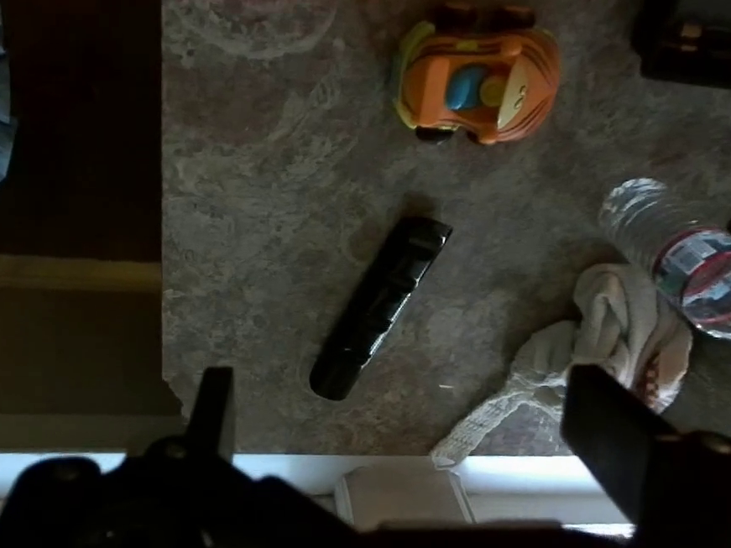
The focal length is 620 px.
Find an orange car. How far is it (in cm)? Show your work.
Position in the image: (475, 74)
Opposite edges: (393, 69), (559, 77)
Span in pixels = √((559 - 393)² + (77 - 69)²) = 166 px
Physical span ≈ 11.5 cm
Depth = focal length × physical span / span in pixels = 620 × 11.5 / 166 = 43.0 cm
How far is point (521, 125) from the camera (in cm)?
44.7
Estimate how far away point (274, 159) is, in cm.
50.7
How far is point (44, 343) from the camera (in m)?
0.98
